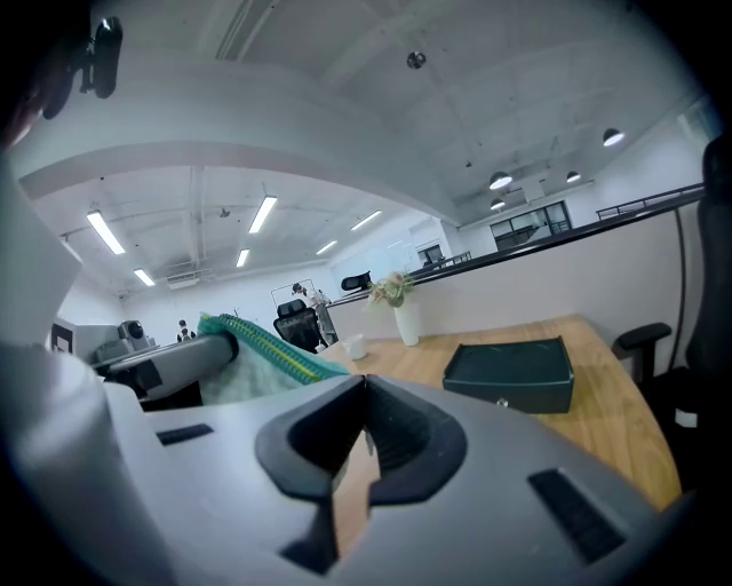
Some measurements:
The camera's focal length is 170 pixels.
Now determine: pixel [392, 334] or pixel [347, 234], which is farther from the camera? Pixel [347, 234].
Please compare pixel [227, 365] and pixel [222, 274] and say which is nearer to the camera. Pixel [227, 365].
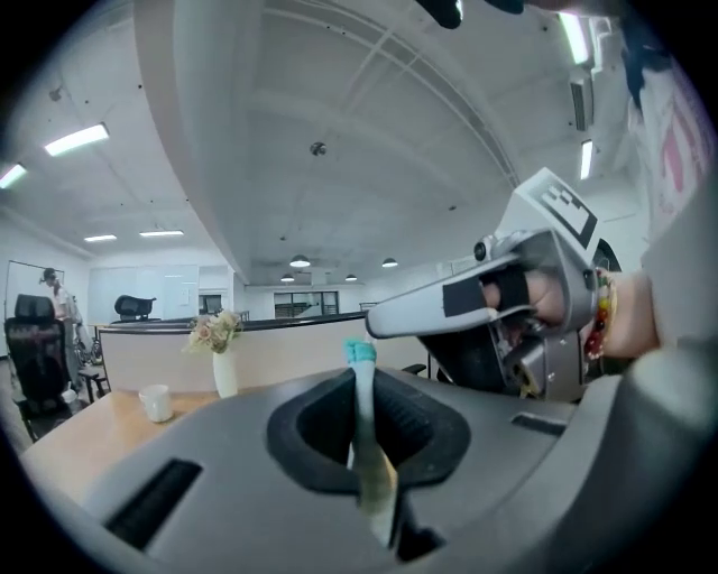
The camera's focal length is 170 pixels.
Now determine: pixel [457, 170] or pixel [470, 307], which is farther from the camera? Pixel [457, 170].
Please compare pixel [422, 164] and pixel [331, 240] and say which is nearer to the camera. Pixel [422, 164].
